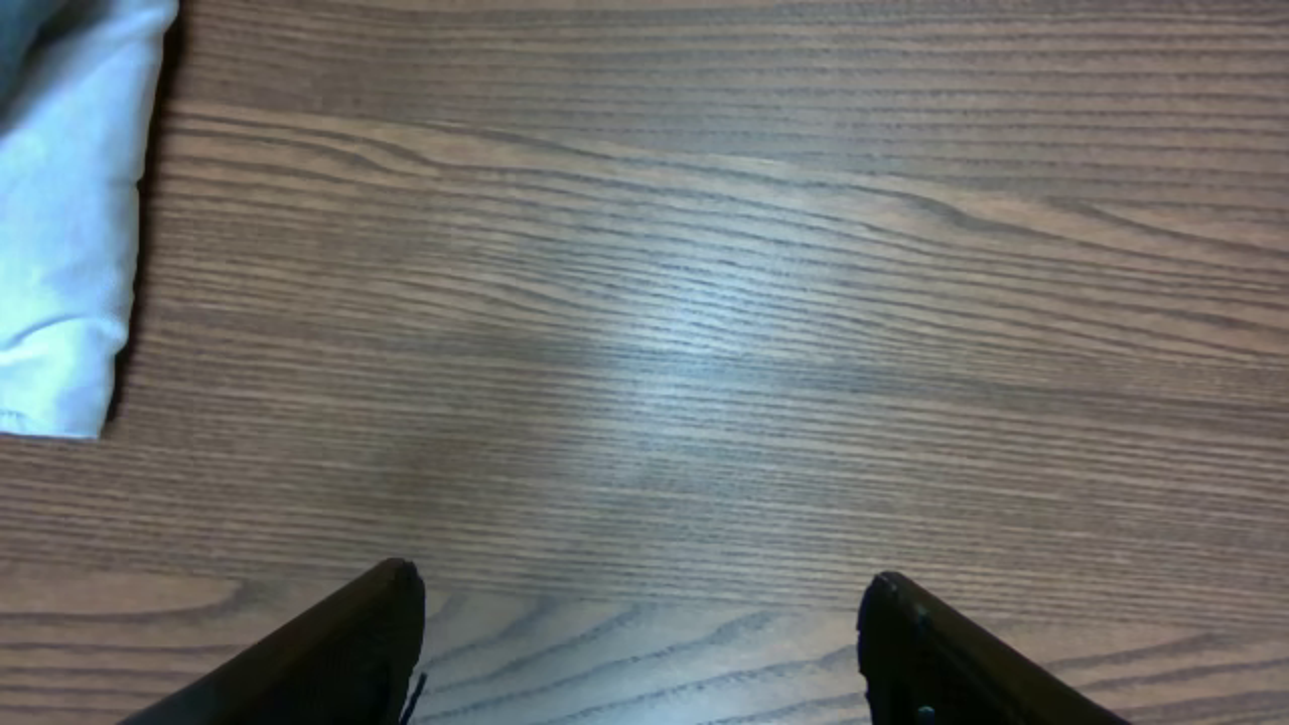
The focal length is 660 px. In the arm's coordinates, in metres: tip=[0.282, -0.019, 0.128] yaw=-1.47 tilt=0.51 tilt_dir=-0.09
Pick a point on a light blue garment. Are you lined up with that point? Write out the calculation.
Light blue garment: at (77, 109)
Spot straight below the gripper: (602, 475)
Offset right in the picture ≈ -0.152 m
Offset up in the picture ≈ 0.108 m
Picture right, in the arm's axes = (cos(yaw), sin(yaw)) = (cos(-1.47), sin(-1.47)) = (0.101, -0.995)
Picture up, in the arm's axes = (-sin(yaw), cos(yaw)) = (0.995, 0.101)
Move = offset right × picture right + offset up × picture up = -0.152 × (0.101, -0.995) + 0.108 × (0.995, 0.101) = (0.092, 0.162) m
Goal = tip + move = (0.282, -0.019) + (0.092, 0.162) = (0.374, 0.143) m
Length of the move = √(0.092² + 0.162²) = 0.186 m
Lined up (within 0.02 m)? 0.186 ≥ 0.02, so no
